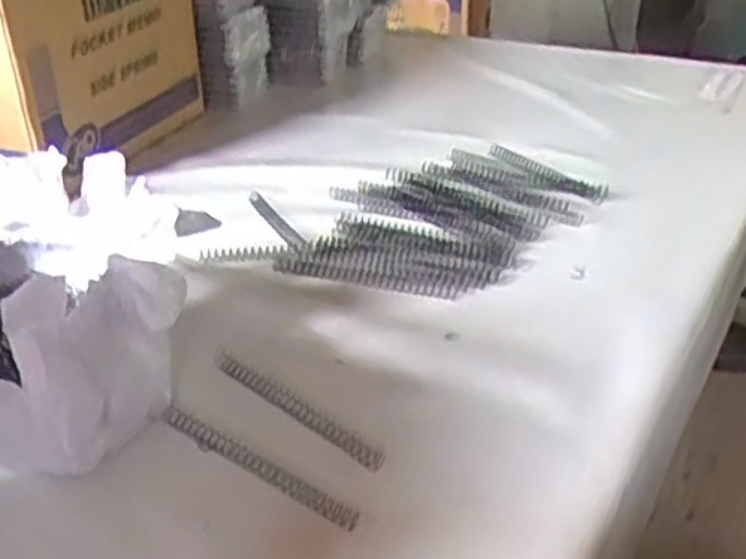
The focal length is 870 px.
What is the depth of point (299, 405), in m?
0.584
